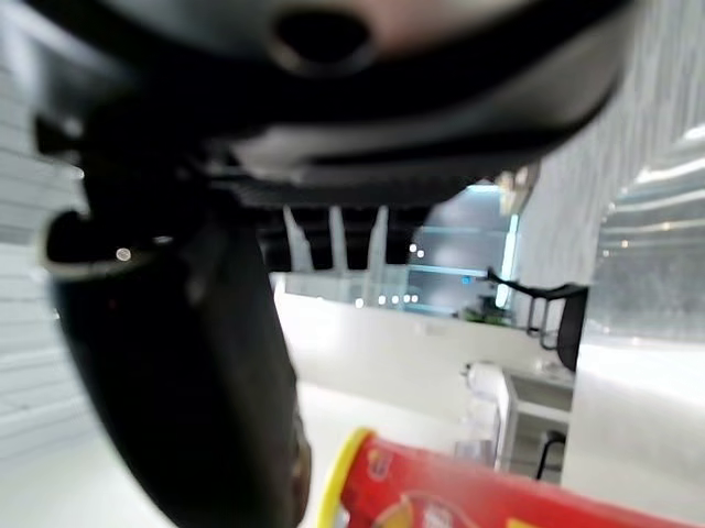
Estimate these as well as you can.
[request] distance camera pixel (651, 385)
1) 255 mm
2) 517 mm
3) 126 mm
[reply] 1) 255 mm
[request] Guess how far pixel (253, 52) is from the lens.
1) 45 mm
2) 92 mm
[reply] 1) 45 mm
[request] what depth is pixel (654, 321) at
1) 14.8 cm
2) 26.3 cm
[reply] 2) 26.3 cm
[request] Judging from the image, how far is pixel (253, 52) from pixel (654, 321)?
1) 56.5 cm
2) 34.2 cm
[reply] 2) 34.2 cm
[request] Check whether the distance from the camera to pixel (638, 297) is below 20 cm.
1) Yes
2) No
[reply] 2) No
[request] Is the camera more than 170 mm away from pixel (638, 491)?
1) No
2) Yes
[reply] 2) Yes
